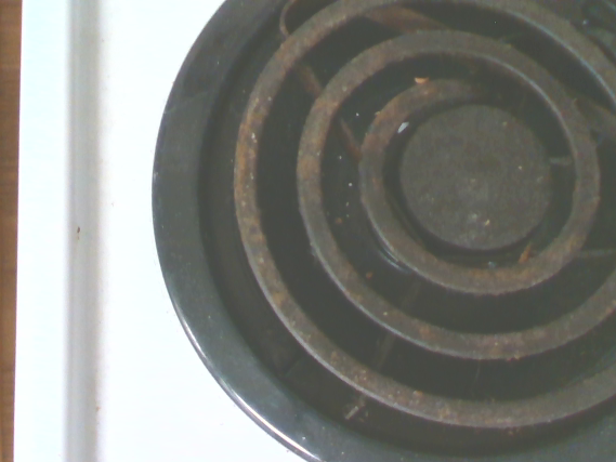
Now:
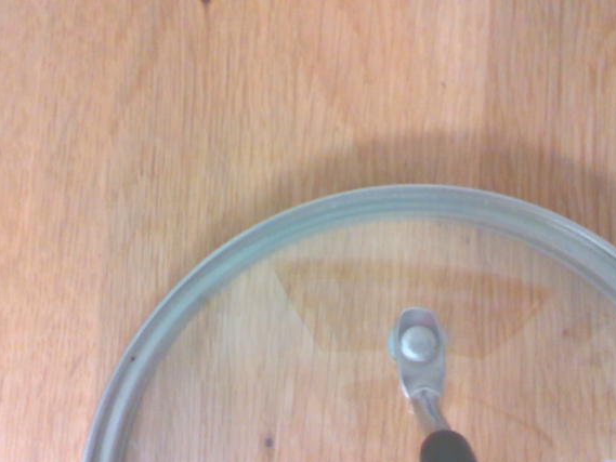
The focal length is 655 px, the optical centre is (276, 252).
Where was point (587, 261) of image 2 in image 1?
out of view
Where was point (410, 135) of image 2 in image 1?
out of view
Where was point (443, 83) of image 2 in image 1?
out of view
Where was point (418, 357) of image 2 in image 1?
out of view
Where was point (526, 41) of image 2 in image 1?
out of view
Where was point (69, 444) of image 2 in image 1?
out of view
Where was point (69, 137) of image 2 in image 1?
out of view
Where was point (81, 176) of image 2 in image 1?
out of view
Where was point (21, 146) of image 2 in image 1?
out of view
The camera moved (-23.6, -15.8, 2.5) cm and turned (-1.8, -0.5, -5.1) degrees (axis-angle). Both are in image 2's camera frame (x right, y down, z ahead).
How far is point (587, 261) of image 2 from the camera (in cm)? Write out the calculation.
In image 1: out of view, so can't triangulate
Estimated depth: about 17.5 cm
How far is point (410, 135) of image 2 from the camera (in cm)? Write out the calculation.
In image 1: out of view, so can't triangulate
Estimated depth: about 18.0 cm
